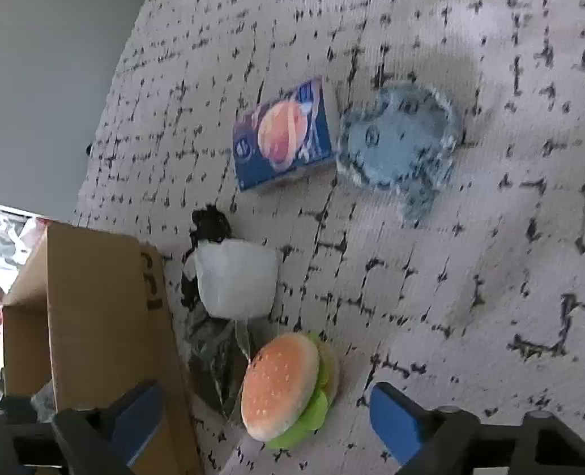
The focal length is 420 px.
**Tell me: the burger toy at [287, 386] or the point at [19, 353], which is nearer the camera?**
burger toy at [287, 386]

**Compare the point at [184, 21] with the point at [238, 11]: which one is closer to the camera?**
point at [238, 11]

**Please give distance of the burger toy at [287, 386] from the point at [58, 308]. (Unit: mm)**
156

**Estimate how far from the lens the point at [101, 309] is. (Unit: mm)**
256

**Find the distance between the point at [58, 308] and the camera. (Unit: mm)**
233

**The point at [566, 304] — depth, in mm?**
138

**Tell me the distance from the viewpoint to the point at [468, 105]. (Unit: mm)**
191

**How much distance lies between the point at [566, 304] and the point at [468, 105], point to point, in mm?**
106

